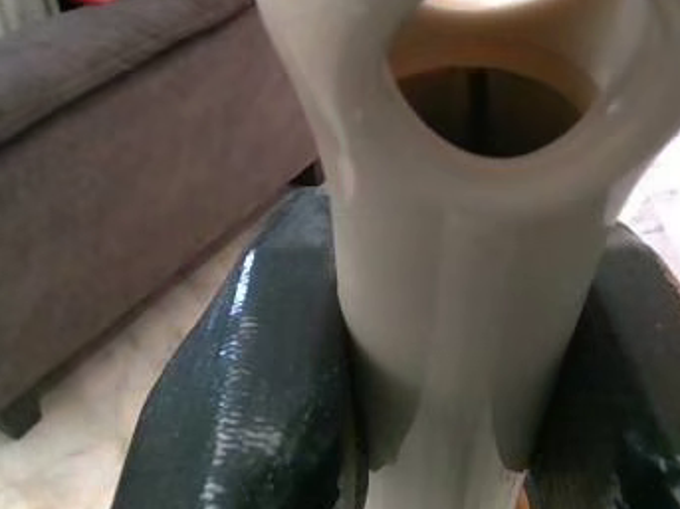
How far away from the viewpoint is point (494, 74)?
63mm

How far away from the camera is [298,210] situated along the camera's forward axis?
0.082 metres

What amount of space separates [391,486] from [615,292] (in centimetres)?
3.1

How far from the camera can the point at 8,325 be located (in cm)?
106.3

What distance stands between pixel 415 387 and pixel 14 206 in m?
1.017

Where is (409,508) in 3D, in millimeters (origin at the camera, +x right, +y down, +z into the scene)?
(7, 27, 89)

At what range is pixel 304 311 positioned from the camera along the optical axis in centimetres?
6.8

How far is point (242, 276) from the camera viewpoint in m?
0.073

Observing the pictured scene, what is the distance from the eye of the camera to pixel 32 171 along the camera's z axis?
1006mm

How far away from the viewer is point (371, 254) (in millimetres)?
61

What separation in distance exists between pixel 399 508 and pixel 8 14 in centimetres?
128.7

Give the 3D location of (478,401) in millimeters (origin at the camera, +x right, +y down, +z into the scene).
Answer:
(12, 12, 70)

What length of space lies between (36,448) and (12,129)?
19.06 inches

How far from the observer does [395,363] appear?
0.224ft

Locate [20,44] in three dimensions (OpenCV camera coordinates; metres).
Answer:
(-0.409, -0.270, 1.025)

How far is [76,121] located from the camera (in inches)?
40.88
